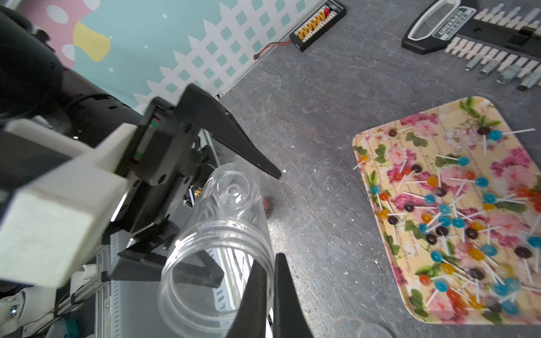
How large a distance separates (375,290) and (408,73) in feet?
1.296

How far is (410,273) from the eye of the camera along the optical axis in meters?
0.301

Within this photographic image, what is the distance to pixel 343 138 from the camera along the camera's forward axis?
0.413 metres

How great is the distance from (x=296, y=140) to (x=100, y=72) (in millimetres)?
555

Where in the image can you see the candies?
(456, 222)

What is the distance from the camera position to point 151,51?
0.529 meters

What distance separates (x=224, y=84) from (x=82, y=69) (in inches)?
15.35

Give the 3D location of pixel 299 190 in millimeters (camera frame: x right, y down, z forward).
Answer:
(74, 55, 424)

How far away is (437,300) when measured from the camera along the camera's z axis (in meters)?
0.279

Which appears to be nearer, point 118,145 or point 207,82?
point 118,145

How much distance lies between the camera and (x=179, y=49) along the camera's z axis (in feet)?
1.830

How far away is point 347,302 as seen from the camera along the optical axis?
0.328 meters

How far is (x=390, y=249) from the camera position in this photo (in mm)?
316

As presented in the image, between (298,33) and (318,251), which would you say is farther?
(298,33)

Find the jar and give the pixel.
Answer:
[222,228]

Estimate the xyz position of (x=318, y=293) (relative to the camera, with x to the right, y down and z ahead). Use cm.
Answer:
(9.7, 22.4, 35.2)

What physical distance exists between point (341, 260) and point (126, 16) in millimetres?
699

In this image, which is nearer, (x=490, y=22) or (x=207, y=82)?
(x=490, y=22)

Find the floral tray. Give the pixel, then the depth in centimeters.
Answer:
(356, 146), 38.6 centimeters

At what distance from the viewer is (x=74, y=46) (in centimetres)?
45.6
